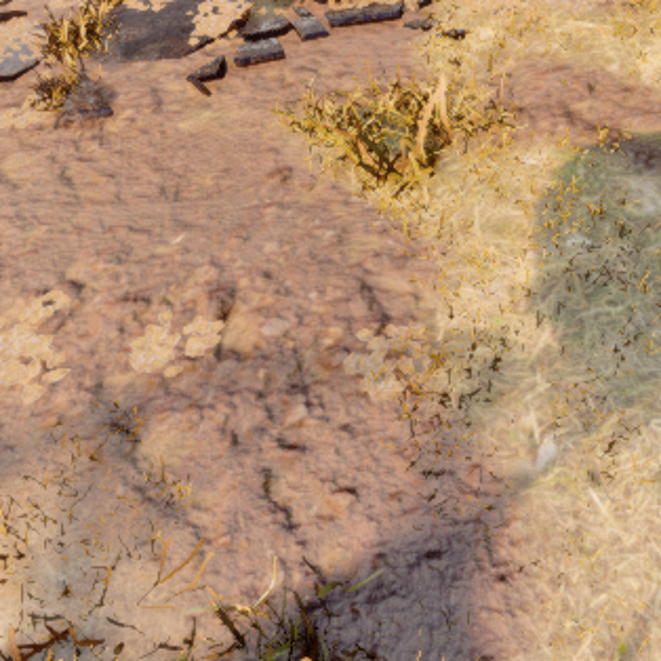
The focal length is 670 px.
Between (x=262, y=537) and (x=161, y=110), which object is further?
(x=161, y=110)

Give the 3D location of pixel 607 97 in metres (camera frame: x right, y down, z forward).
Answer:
(2.87, -2.42, 6.40)

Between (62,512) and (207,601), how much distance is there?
4.09 feet

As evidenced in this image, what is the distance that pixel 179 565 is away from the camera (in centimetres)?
445

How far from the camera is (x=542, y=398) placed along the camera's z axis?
14.8 feet

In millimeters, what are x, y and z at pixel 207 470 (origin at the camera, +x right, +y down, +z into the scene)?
(-767, 883, 4820)

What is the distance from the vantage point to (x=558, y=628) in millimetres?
3718

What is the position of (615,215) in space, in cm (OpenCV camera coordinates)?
(244, -98, 539)

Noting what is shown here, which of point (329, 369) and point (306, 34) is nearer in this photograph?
point (329, 369)

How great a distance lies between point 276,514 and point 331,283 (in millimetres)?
1979

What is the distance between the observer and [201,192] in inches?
287

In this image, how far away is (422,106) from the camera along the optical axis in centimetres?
712

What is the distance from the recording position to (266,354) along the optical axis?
17.5 feet

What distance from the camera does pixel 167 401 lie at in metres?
5.28

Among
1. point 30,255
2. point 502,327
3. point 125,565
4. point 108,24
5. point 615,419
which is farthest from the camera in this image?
point 108,24

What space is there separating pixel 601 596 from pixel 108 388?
3.71 metres

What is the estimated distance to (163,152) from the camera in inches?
312

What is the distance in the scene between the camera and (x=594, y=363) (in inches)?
181

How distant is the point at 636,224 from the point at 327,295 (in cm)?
266

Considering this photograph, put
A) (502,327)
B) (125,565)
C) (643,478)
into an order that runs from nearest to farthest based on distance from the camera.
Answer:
1. (643,478)
2. (125,565)
3. (502,327)

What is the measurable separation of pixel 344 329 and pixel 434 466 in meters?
1.41

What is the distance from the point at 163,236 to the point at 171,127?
227cm

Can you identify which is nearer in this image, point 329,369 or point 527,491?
point 527,491
